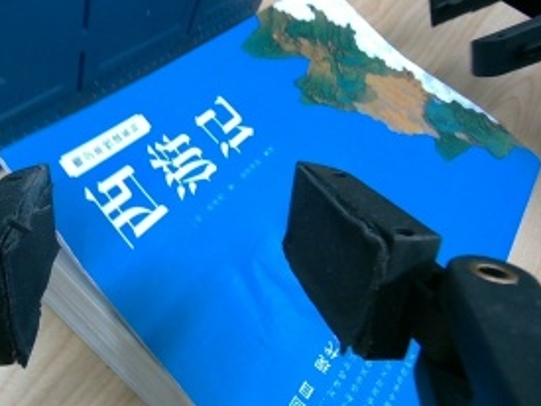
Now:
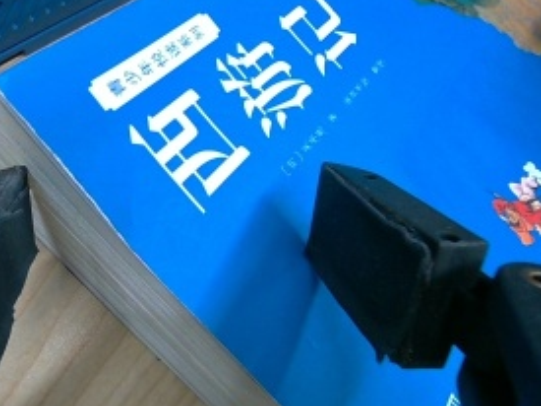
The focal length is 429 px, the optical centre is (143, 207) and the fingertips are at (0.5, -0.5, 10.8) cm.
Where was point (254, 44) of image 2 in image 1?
[175, 135]
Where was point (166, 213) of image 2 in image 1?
[107, 248]
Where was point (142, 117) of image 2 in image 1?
[94, 182]
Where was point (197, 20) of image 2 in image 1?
[135, 119]
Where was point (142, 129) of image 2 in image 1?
[94, 190]
